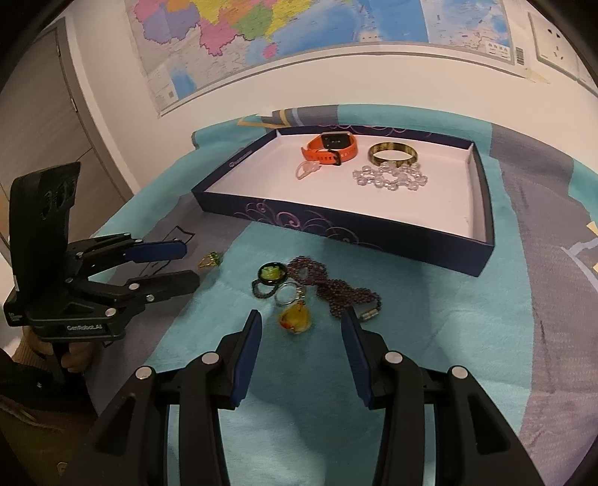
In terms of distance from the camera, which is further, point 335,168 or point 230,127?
point 230,127

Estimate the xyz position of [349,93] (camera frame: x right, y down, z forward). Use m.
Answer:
(0.083, -0.276, 0.305)

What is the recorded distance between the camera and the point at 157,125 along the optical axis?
60.7 centimetres

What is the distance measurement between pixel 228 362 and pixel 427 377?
0.074m

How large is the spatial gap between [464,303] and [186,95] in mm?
719

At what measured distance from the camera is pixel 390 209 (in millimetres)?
186

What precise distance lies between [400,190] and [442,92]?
215 millimetres

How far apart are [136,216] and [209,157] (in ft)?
0.634

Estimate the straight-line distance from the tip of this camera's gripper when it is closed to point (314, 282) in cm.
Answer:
3.4

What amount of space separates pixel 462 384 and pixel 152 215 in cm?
40.3

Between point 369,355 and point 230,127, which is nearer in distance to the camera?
point 369,355

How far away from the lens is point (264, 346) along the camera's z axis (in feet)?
0.440

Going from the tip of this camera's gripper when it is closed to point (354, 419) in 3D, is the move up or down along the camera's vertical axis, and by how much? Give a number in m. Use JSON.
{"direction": "down", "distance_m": 0.046}

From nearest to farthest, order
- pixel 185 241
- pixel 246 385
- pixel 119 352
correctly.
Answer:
pixel 246 385, pixel 119 352, pixel 185 241

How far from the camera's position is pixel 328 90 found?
0.318m

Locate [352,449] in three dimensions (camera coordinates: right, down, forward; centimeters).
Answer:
(2.6, 9.5, 8.2)

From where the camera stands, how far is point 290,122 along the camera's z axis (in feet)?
1.259

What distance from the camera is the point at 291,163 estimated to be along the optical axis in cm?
28.5

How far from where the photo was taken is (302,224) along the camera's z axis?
0.186 meters

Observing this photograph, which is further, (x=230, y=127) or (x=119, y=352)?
(x=230, y=127)

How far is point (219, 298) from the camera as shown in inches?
6.60

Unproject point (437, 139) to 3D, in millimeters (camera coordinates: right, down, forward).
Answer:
(170, -146, 217)

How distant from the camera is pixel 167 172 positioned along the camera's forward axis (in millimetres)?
453

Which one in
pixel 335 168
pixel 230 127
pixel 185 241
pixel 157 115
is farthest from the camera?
pixel 157 115

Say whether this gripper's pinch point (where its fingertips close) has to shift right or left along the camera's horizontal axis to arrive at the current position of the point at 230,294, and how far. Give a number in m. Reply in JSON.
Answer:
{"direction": "left", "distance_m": 0.054}

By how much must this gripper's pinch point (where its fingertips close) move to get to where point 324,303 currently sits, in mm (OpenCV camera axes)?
(15, -8, 16)

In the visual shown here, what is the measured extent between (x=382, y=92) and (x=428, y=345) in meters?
0.361
